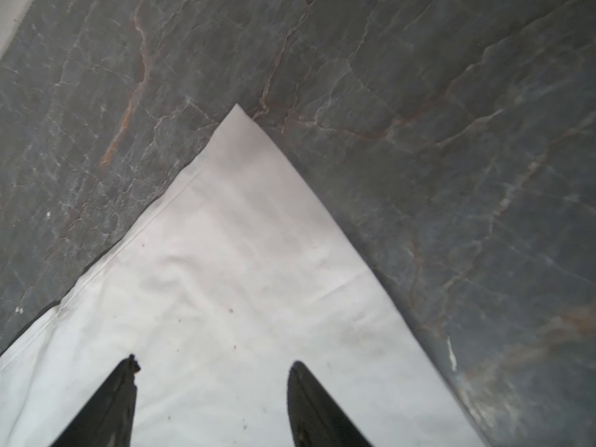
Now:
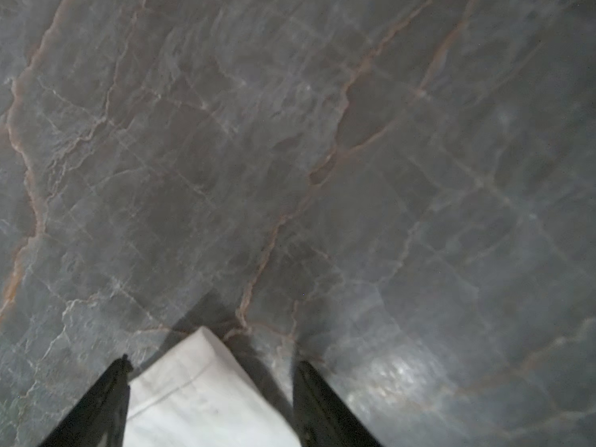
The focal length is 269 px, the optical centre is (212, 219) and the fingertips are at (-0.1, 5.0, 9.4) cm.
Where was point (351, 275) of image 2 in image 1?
[332, 56]
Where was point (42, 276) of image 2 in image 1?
[144, 106]
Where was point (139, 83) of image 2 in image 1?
out of view
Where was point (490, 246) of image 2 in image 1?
[418, 15]
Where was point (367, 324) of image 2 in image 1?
[342, 87]
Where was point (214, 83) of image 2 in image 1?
out of view
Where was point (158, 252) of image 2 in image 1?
[214, 72]
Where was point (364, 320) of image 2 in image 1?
[340, 85]
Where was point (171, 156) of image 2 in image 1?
[225, 10]
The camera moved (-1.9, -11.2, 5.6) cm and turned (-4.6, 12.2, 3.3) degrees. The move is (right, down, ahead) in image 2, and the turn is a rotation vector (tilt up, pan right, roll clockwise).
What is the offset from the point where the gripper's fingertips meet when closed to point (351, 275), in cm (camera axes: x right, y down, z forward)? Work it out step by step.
In image 1: (332, 56)
Lens distortion: small, but non-square pixels can throw off triangulation
Estimated depth ≈ 8.9 cm
Right of the camera = (x - centre x) * depth / focal length = (351 - 212) * 8.9 / 269 = 4.6 cm
Down from the camera = (y - centre y) * depth / focal length = (275 - 219) * 8.9 / 269 = 1.9 cm
Offset = (right, down, depth) - fingertips = (4.6, 1.9, 8.9) - (-0.1, 5.0, 9.4) = (4.7, -3.1, -0.5) cm
Is that point where the fingertips would close? no
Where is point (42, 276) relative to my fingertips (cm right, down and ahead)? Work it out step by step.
In image 1: (144, 106)
Lens distortion: small, but non-square pixels can throw off triangulation
Estimated depth ≈ 12.0 cm
Right of the camera = (x - centre x) * depth / focal length = (42 - 212) * 12.0 / 269 = -7.6 cm
Down from the camera = (y - centre y) * depth / focal length = (276 - 219) * 12.0 / 269 = 2.5 cm
Offset = (right, down, depth) - fingertips = (-7.6, 2.5, 12.0) - (-0.1, 5.0, 9.4) = (-7.5, -2.5, 2.6) cm
Is that point where the fingertips would close? no
